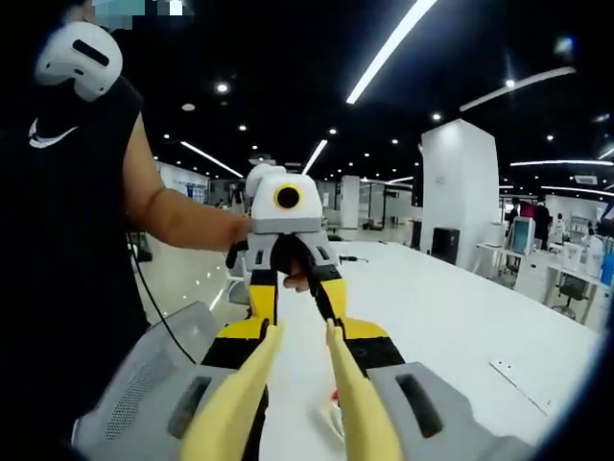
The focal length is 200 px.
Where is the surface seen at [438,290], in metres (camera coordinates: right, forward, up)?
(0.598, 0.729, -0.262)

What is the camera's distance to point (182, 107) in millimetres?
2678

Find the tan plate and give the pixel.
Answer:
(325, 419)

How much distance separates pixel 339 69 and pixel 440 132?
1914mm

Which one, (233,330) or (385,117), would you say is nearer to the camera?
(233,330)

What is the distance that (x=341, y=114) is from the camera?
3161 mm

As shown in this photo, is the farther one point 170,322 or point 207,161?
point 207,161

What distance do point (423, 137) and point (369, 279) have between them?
10.980 ft

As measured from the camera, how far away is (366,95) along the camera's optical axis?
242.1 centimetres

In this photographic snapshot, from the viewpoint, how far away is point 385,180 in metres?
5.48

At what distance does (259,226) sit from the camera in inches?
8.47

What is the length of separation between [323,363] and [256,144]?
5365 millimetres

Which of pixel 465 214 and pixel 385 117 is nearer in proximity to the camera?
pixel 465 214

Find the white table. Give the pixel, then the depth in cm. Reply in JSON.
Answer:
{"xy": [451, 317], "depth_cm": 50.5}

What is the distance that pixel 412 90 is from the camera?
2022mm

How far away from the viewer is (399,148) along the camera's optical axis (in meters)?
4.21

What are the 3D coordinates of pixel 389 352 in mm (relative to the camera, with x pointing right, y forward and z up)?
(34, 66, -49)

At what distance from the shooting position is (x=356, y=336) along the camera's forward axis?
82 mm

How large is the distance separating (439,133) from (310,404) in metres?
3.67
